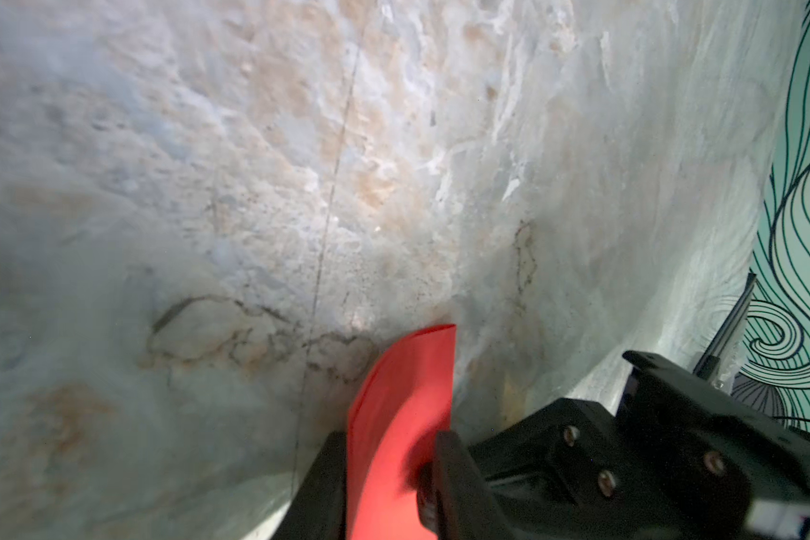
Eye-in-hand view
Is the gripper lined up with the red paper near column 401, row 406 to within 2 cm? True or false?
True
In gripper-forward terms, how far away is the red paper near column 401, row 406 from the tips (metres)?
Something like 0.007 m.
